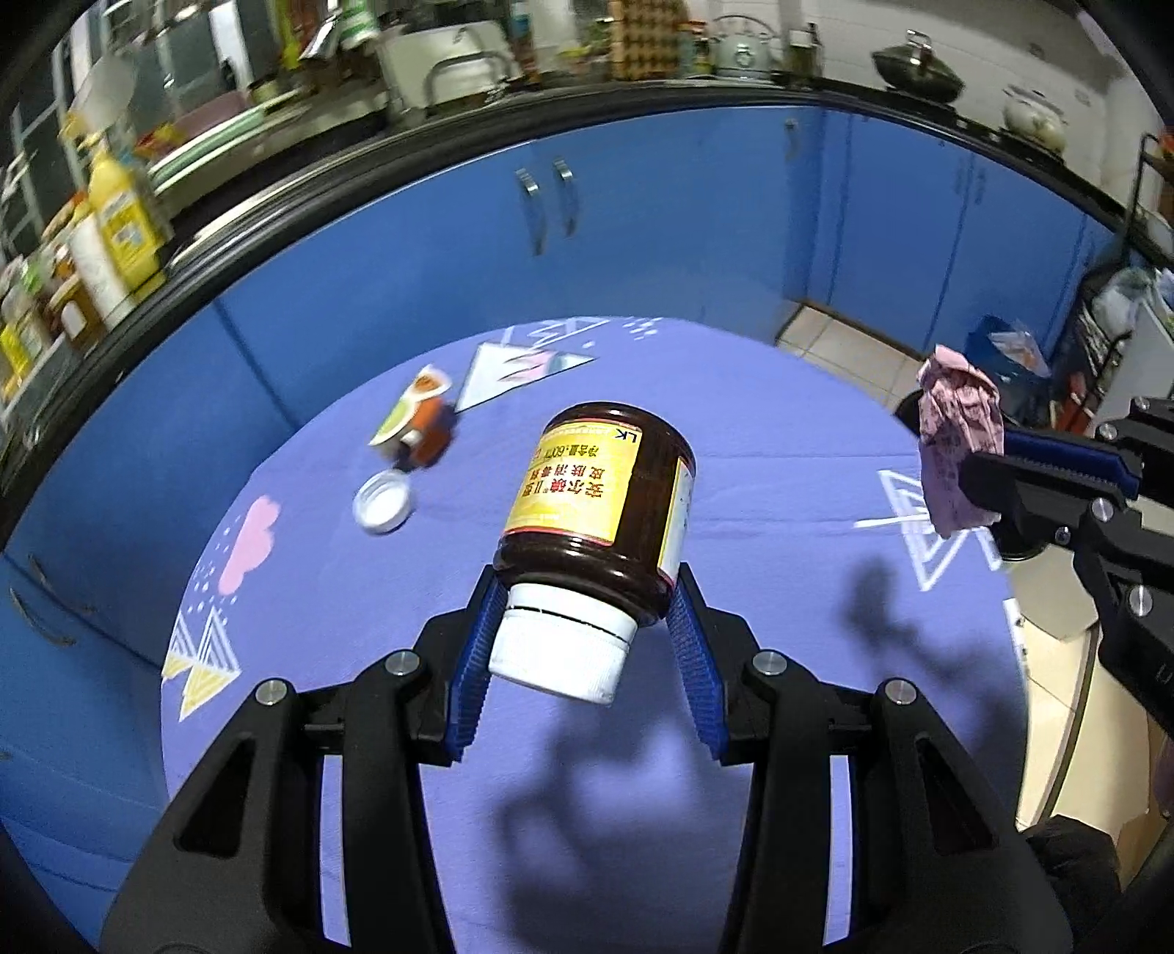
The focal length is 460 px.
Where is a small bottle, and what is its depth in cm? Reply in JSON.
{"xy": [588, 551], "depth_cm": 9.0}
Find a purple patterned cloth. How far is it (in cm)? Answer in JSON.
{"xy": [960, 402], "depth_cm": 9.4}
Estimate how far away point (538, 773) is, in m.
0.171
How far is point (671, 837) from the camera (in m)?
0.145
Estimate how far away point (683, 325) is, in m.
0.372
